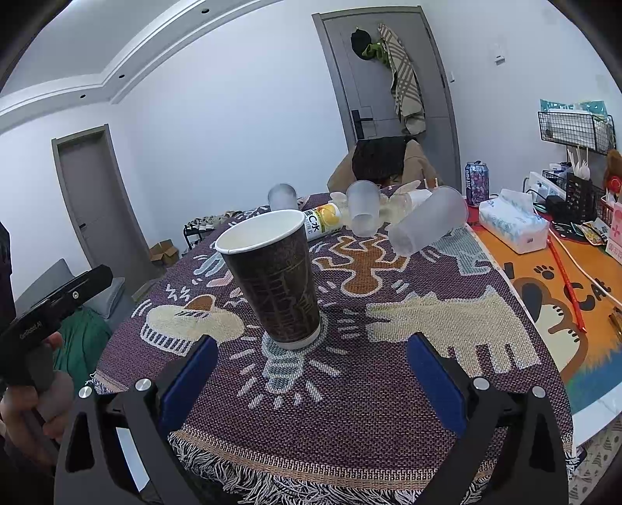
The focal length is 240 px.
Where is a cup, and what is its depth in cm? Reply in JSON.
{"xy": [272, 277], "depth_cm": 19.9}
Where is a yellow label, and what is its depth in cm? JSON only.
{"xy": [321, 223], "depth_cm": 47.5}
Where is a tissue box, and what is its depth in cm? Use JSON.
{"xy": [513, 225], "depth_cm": 29.1}
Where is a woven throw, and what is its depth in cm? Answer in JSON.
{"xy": [350, 389], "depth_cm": 19.6}
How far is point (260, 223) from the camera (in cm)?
24.7
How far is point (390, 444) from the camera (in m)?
0.139
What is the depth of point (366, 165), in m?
1.056
